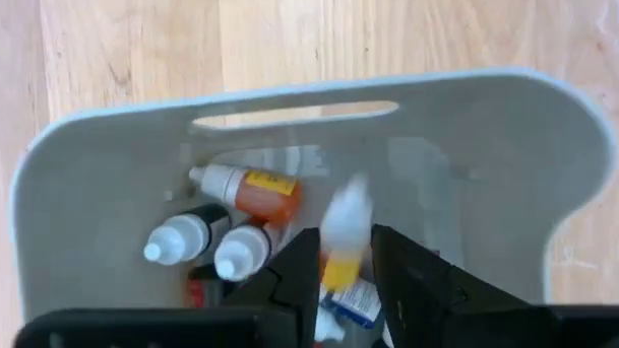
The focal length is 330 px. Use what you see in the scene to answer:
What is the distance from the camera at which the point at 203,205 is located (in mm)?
140

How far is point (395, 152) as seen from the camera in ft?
0.439

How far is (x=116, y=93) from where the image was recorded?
0.527ft

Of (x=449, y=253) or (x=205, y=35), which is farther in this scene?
(x=205, y=35)

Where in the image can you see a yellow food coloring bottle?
[343, 239]

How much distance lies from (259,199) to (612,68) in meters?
0.153

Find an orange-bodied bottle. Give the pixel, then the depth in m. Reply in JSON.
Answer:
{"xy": [251, 187], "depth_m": 0.131}

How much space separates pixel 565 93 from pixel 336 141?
7.8 cm

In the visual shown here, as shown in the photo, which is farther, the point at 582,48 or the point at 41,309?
the point at 582,48

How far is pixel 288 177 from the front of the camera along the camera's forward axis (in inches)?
5.38

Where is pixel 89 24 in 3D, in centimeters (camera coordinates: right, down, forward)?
(-10.7, -7.3, 16.1)

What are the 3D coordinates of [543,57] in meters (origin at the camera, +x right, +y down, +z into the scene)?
(0.098, -0.049, 0.136)

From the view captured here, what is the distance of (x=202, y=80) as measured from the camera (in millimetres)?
155

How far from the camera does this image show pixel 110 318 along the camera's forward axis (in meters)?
0.035

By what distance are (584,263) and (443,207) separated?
6.7 centimetres

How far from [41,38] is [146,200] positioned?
0.386ft

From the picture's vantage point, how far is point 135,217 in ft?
0.372

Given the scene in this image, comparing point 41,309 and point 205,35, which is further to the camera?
point 205,35

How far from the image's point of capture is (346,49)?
146 mm
